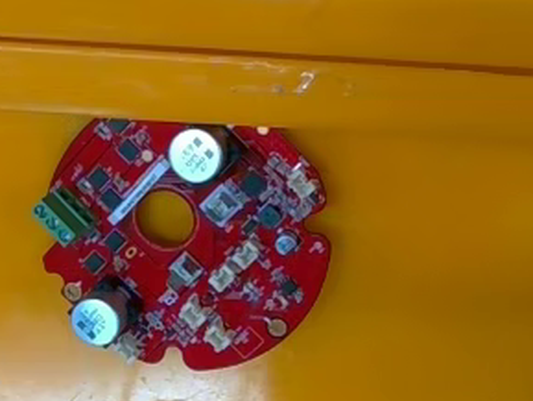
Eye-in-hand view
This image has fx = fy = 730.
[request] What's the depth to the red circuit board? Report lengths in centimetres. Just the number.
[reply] 23.1
